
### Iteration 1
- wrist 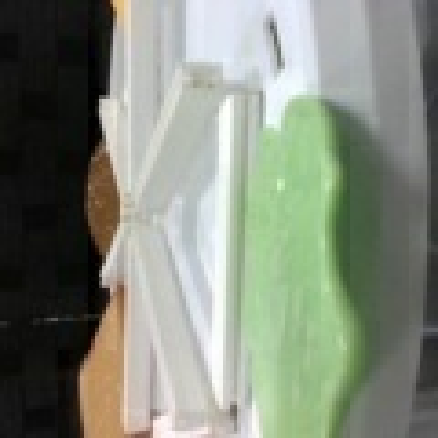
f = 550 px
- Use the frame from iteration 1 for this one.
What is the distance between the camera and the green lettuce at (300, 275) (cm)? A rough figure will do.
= 9
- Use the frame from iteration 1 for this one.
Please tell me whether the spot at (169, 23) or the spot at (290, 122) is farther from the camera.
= spot at (169, 23)

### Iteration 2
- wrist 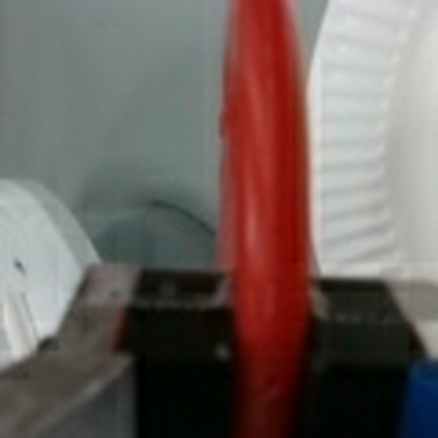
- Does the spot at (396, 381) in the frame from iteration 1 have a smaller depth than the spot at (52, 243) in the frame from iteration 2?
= Yes
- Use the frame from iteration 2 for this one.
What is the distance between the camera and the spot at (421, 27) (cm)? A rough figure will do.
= 18
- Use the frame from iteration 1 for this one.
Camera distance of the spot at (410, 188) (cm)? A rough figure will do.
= 9
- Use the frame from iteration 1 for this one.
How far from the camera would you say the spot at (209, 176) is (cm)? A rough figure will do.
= 18
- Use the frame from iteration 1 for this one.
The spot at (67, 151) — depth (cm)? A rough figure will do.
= 61
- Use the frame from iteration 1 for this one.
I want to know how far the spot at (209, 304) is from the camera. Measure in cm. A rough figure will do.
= 17
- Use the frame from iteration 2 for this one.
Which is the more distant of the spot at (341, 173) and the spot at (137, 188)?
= spot at (137, 188)
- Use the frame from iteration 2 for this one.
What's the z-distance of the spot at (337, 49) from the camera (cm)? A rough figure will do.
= 19
